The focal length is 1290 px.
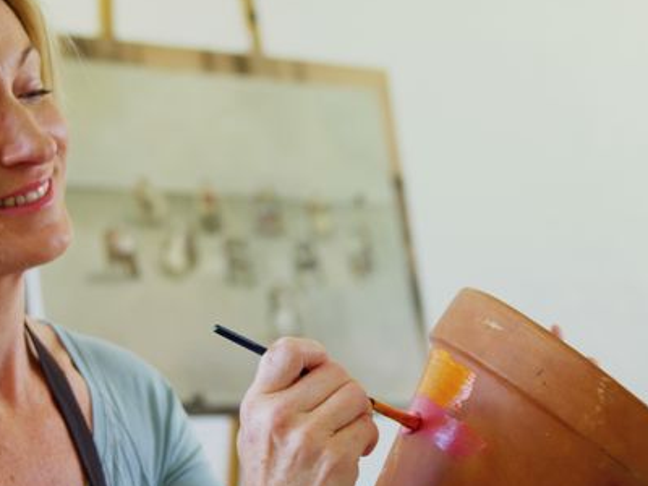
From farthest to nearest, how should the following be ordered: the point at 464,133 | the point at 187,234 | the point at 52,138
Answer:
the point at 464,133
the point at 187,234
the point at 52,138

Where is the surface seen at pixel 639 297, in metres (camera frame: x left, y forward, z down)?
(-0.85, 3.55, 0.15)

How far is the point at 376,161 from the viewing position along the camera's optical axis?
114 inches

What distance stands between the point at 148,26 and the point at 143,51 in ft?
0.21

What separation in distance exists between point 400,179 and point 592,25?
3.05 feet

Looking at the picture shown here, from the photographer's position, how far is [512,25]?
3358 millimetres

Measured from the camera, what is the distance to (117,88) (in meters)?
2.42

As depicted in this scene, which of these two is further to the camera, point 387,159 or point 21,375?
point 387,159

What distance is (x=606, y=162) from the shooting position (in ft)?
11.6

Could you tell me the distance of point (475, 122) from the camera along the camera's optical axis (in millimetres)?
3247

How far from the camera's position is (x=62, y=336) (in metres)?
1.51

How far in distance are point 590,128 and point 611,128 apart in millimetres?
77

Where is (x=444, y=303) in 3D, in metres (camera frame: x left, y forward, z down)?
(-0.28, 3.06, 0.14)

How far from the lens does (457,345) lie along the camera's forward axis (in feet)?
3.69

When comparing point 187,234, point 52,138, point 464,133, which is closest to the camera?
point 52,138

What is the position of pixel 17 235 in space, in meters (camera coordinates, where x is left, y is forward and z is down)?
(0.30, 1.26, -0.01)

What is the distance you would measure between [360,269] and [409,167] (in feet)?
1.18

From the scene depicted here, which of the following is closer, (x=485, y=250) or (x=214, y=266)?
(x=214, y=266)

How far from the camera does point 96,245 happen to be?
7.69 ft

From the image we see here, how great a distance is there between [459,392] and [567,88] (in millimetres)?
2466

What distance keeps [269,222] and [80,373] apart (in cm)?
123

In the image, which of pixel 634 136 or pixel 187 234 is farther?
pixel 634 136

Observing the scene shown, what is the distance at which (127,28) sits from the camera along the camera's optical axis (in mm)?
2470
